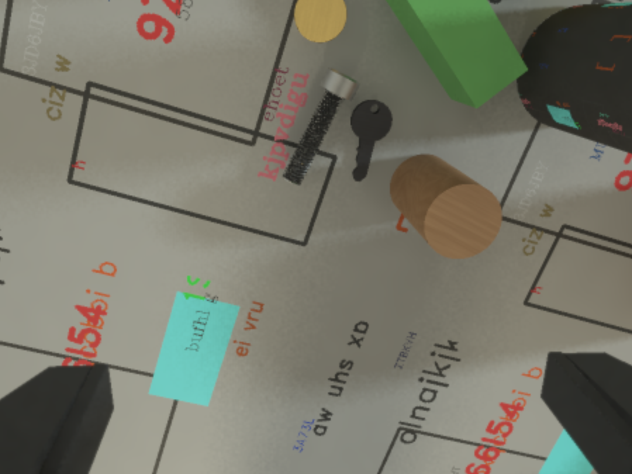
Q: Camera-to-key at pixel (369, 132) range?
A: Around 0.26 m
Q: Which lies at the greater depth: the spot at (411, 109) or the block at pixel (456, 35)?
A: The spot at (411, 109)
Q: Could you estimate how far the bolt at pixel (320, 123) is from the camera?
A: Around 0.25 m
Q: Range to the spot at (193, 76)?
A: Around 0.24 m
